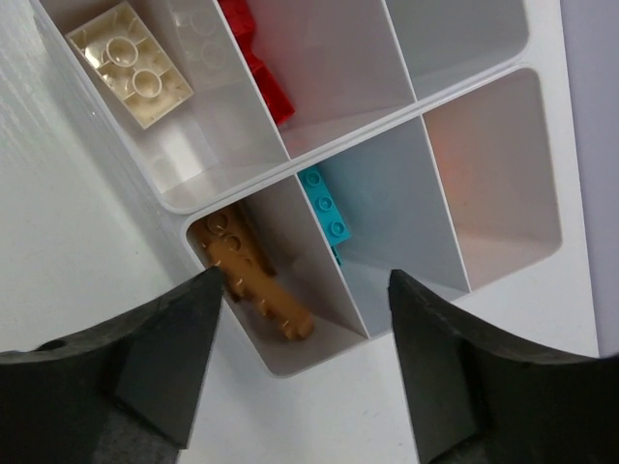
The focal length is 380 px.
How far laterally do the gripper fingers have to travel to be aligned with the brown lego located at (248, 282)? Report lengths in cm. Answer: left by 3.1
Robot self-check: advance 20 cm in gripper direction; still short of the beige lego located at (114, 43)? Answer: no
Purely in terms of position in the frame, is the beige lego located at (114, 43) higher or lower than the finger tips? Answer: higher
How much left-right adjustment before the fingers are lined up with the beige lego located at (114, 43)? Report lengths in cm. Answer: left by 8.7
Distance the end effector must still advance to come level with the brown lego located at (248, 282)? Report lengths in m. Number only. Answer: 0.024
